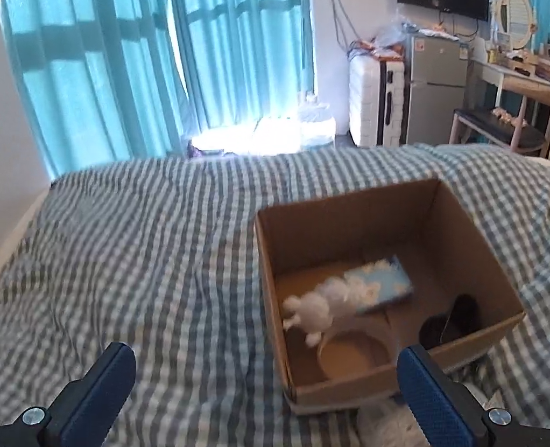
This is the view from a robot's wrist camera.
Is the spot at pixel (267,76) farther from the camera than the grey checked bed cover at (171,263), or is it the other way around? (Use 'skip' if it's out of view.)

The spot at pixel (267,76), it's more distant.

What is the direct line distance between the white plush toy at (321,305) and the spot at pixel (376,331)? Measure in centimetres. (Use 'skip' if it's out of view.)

I'd say 7 centimetres.

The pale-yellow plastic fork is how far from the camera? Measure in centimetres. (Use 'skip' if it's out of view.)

skip

